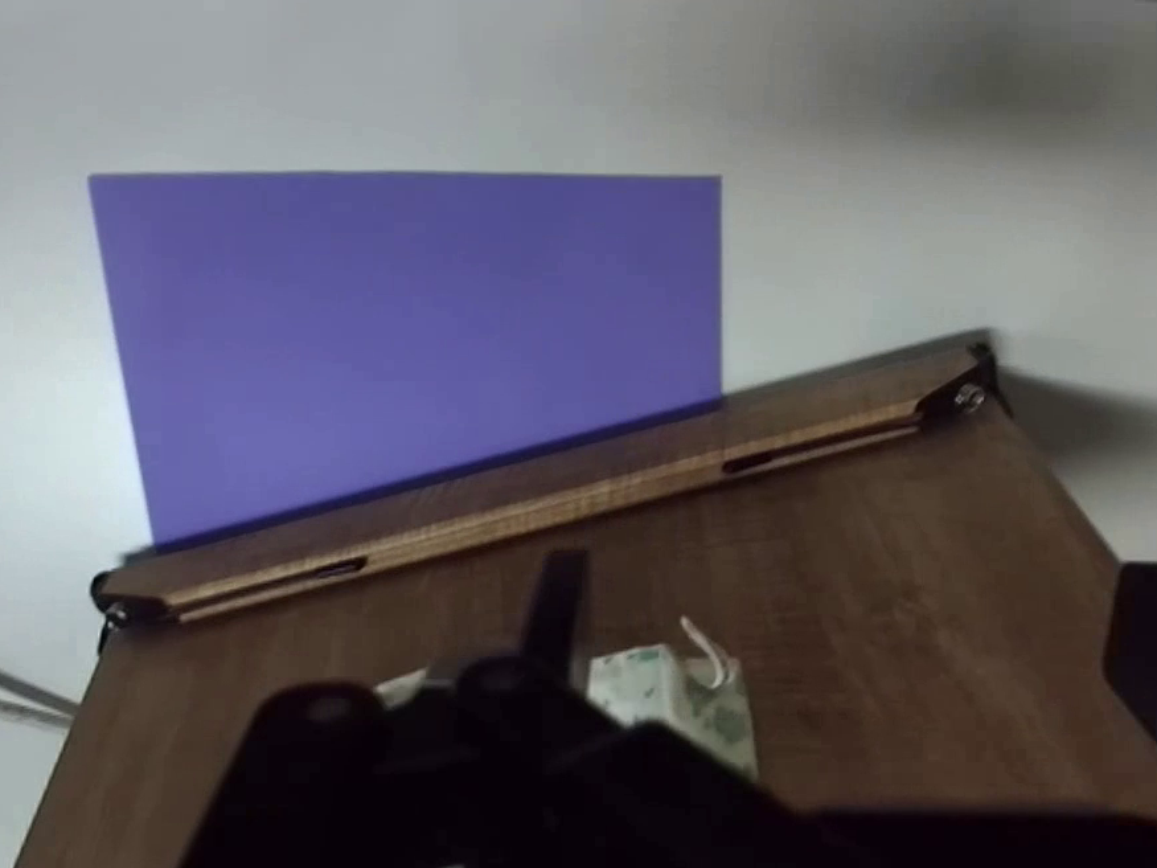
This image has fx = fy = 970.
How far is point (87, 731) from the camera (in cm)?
37.8
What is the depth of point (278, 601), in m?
0.412
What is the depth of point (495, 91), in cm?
39.5
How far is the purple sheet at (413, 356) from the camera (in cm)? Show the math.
Real size ≈ 25.8 cm
Endpoints: (121, 360), (719, 353)
Size in the image = sqrt((719 - 121)^2 + (360 - 353)^2) = 598 px
Distance from the camera = focal length * real size / size in the image = 970 * 25.8 / 598 = 41.8 cm
